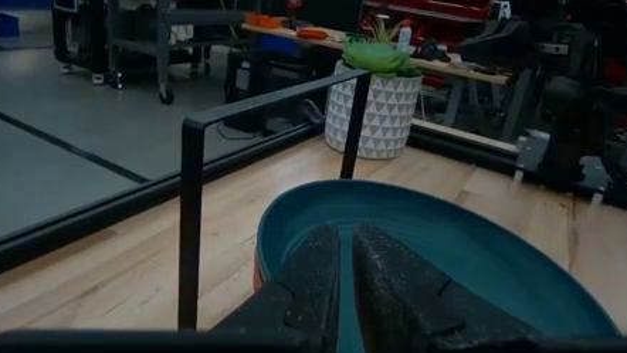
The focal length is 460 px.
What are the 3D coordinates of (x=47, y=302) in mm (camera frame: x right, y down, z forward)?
(-191, 91, 328)

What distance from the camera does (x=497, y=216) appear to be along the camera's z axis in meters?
0.577

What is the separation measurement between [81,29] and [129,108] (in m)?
1.015

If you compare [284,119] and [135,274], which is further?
[284,119]

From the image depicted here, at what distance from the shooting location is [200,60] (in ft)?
14.061

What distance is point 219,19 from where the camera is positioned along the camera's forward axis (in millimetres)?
3653

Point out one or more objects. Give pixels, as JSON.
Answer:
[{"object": "teal plate", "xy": [436, 255]}]

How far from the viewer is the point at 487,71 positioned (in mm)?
2659

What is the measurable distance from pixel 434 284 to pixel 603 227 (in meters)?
0.633

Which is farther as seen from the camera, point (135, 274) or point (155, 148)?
point (155, 148)

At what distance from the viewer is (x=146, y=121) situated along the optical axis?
3.176 meters

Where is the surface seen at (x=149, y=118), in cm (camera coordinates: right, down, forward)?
(-115.3, -41.0, 321.7)

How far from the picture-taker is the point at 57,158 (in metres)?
2.441

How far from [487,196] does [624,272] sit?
18.6 cm

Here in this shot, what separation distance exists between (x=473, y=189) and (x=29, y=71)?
4.197 meters

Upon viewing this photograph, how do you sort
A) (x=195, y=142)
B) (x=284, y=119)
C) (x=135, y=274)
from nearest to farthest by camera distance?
1. (x=195, y=142)
2. (x=135, y=274)
3. (x=284, y=119)

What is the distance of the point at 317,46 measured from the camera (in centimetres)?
302.4

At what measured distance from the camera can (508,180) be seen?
27.51 inches
